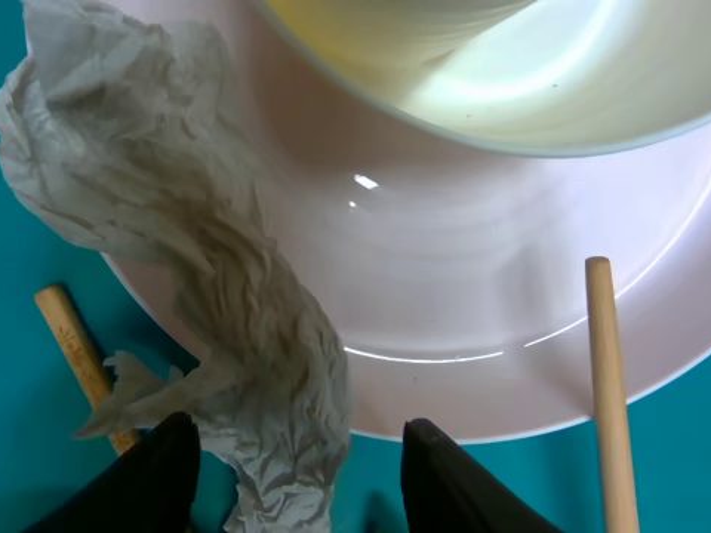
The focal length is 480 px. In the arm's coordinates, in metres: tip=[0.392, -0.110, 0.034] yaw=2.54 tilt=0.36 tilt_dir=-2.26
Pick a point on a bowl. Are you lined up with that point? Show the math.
Bowl: at (591, 76)
Where the gripper would land: (296, 428)
Gap right in the image ≈ 0.074 m
Gap up in the image ≈ 0.080 m
Image right, in the arm's axes = (cos(yaw), sin(yaw)) = (cos(2.54), sin(2.54)) = (-0.824, 0.566)
Image up, in the arm's axes = (-sin(yaw), cos(yaw)) = (-0.566, -0.824)
Move = gap right × image right + gap up × image up = 0.074 × (-0.824, 0.566) + 0.080 × (-0.566, -0.824) = (-0.106, -0.024) m
New position = tip + move = (0.392, -0.110) + (-0.106, -0.024) = (0.286, -0.134) m
Distance to move = √((-0.106)² + (-0.024)²) = 0.109 m
Lined up (within 0.02 m)? 0.109 ≥ 0.02, so no
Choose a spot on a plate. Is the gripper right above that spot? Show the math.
Plate: at (437, 234)
Where the gripper would land: (296, 428)
Gap right in the image ≈ 0.037 m
Gap up in the image ≈ 0.040 m
Image right, in the arm's axes = (cos(yaw), sin(yaw)) = (cos(2.54), sin(2.54)) = (-0.824, 0.566)
Image up, in the arm's axes = (-sin(yaw), cos(yaw)) = (-0.566, -0.824)
Move = gap right × image right + gap up × image up = 0.037 × (-0.824, 0.566) + 0.040 × (-0.566, -0.824) = (-0.053, -0.012) m
New position = tip + move = (0.392, -0.110) + (-0.053, -0.012) = (0.339, -0.122) m
Distance to move = √((-0.053)² + (-0.012)²) = 0.054 m
Lined up (within 0.02 m)? 0.054 ≥ 0.02, so no
